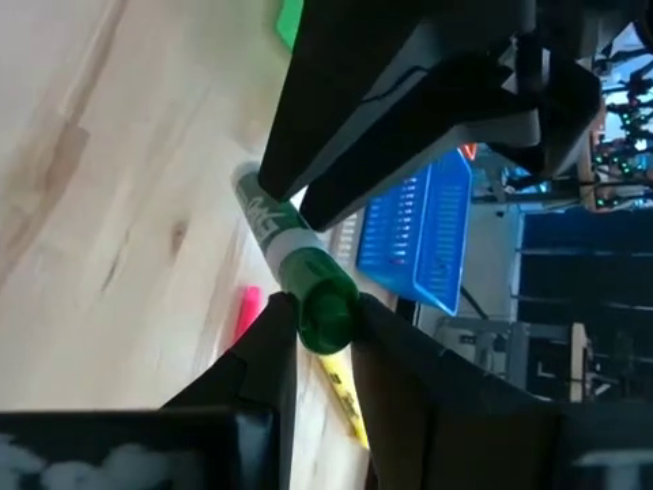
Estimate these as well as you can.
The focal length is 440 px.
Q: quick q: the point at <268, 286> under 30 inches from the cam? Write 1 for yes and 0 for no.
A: 1
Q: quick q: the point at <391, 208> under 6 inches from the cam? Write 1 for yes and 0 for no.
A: 0
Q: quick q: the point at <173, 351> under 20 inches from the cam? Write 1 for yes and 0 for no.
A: 1
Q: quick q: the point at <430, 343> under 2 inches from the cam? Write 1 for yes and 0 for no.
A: 0
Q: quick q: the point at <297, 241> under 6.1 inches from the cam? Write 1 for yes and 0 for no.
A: 1
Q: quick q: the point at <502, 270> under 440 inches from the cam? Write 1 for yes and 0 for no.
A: 1
